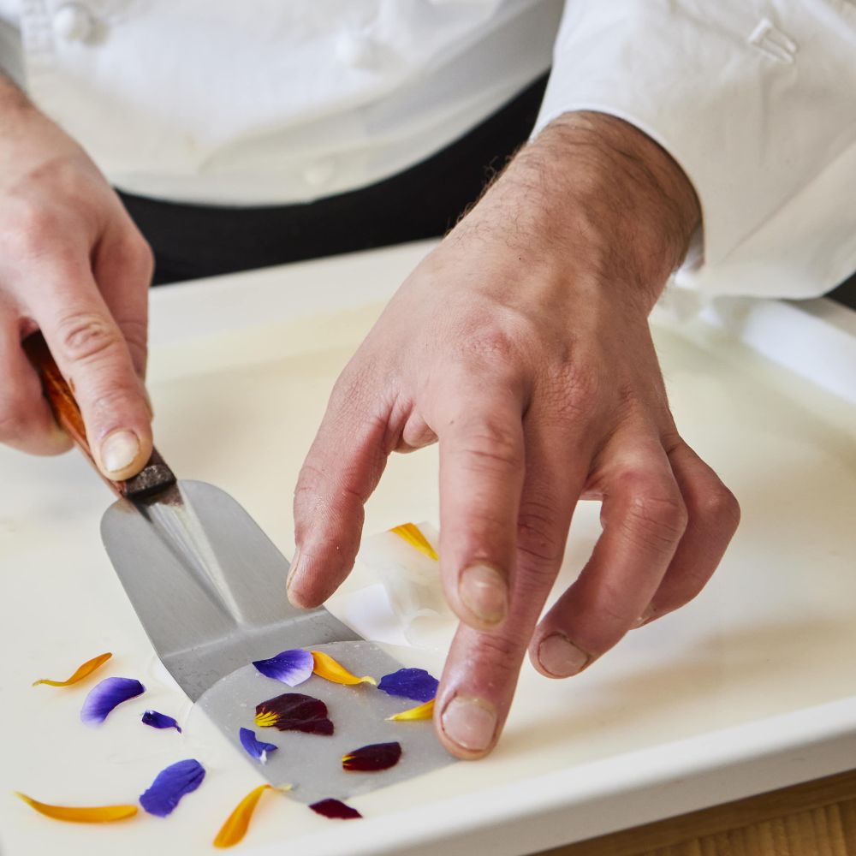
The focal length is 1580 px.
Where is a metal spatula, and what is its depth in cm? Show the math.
Location: (236, 618)
Edges: (24, 344), (383, 786)
Size in the image = √((383 − 24)² + (786 − 344)²) = 569 px
Actual size ≈ 15.5 cm
Distance = focal length × actual size / size in the image = 1580 × 15.5 / 569 = 43.0 cm
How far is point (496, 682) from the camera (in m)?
0.369
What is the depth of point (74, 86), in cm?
61.8
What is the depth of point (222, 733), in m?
0.387
